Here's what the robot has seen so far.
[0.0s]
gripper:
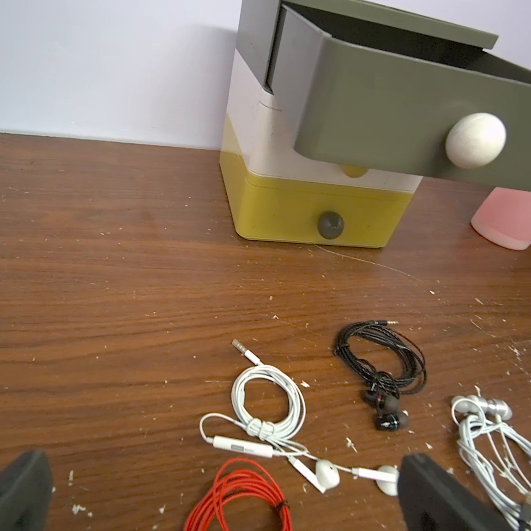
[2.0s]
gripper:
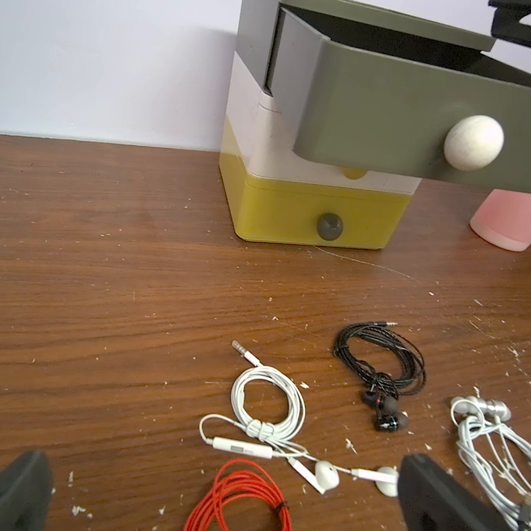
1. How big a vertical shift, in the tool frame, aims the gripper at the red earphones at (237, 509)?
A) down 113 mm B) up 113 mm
A
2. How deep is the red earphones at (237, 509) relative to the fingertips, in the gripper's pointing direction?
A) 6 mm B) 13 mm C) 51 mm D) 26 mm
C
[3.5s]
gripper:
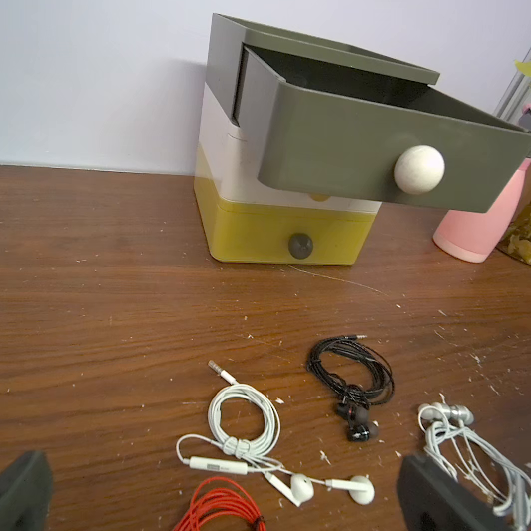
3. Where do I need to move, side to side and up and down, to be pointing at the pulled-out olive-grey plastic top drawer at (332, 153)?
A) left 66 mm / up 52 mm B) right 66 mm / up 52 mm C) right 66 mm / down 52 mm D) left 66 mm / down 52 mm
B
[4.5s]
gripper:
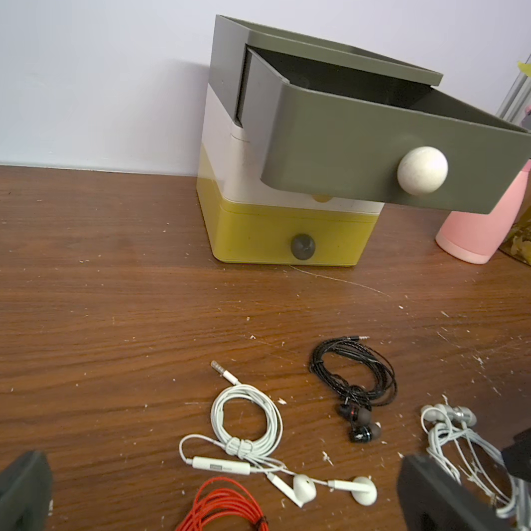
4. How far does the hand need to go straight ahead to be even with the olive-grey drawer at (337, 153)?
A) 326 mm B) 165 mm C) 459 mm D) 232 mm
B
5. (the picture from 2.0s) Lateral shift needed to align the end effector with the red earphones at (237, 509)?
Right 3 mm.
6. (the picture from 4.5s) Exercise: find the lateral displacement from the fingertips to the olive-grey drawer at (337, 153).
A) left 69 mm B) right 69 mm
B
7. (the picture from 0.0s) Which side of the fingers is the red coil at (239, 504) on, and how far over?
Right 4 mm.
